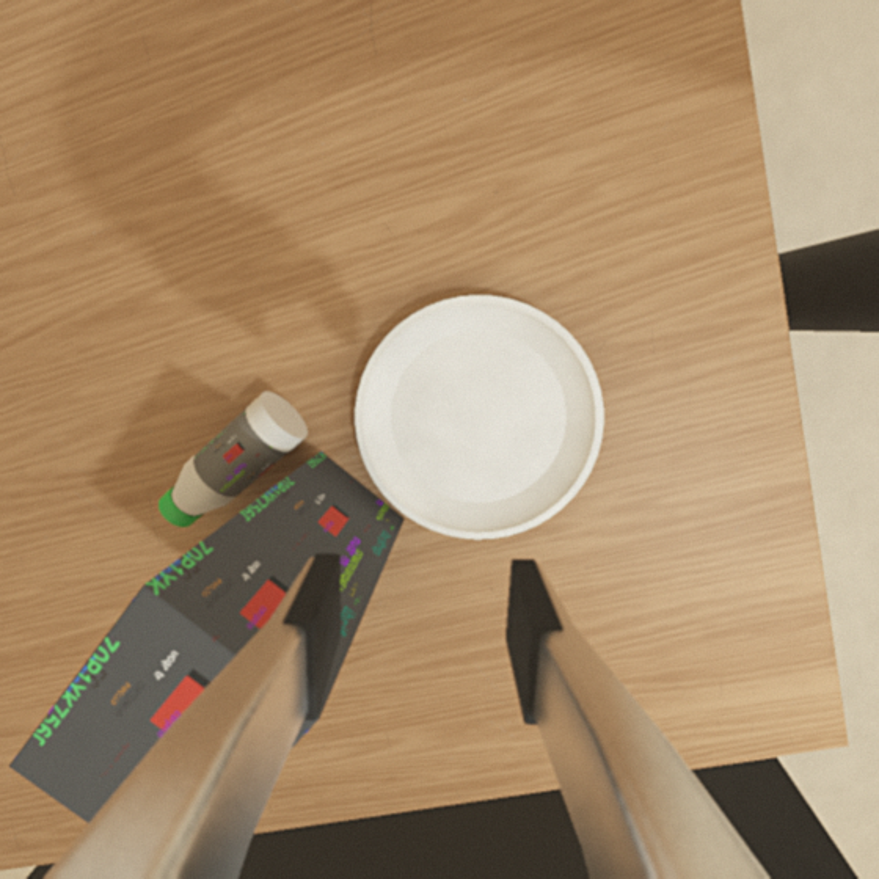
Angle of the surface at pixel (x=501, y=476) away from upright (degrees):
90°
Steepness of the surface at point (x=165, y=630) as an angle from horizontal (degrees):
0°
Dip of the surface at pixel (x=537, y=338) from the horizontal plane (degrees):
35°
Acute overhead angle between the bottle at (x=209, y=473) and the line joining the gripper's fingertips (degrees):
42°
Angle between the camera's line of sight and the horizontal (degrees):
76°
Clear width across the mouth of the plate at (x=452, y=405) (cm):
16 cm
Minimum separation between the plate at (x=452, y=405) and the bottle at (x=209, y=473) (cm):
4 cm
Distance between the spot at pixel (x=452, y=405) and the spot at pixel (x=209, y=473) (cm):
18 cm
